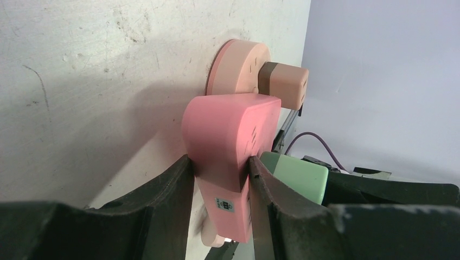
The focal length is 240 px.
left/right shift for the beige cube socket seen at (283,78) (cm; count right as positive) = 5.7
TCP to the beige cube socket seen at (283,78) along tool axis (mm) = 103
